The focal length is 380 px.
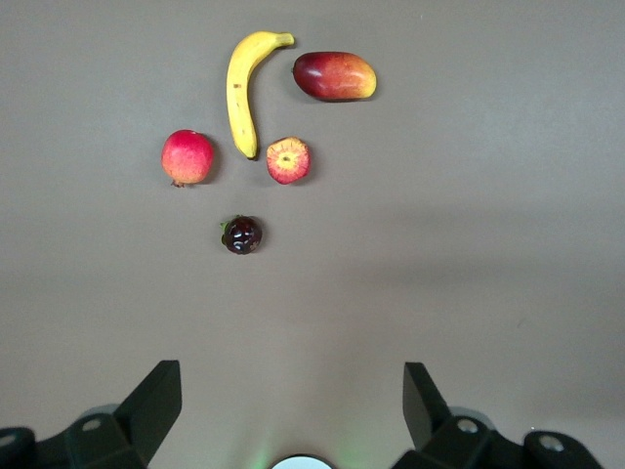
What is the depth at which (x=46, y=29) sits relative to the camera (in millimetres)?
574

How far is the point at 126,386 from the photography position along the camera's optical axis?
0.689 meters

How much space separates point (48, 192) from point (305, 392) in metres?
0.557

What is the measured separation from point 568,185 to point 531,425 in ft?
1.453

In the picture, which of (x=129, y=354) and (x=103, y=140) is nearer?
(x=103, y=140)

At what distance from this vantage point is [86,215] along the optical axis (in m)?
0.628

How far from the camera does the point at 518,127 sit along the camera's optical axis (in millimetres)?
595

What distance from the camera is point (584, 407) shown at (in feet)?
2.261

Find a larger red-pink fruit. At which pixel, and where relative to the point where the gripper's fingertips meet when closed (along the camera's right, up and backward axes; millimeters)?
(187, 158), offset (-174, 178, -382)

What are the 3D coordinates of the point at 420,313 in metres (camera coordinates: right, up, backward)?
(0.182, -0.129, -0.656)

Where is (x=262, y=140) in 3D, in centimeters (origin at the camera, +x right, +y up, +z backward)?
(-8.5, 15.7, -60.4)

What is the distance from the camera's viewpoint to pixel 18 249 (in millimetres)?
640

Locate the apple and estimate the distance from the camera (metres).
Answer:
(287,160), 0.547 metres

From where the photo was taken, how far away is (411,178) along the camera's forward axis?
612mm

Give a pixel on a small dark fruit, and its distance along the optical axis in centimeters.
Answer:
[241, 235], 58.6 centimeters

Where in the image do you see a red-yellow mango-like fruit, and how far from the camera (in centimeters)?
[335,75], 53.3 centimeters

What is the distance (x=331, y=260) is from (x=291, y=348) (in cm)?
17.5

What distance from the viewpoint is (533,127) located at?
595 mm

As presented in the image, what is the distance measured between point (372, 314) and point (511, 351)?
10.18 inches
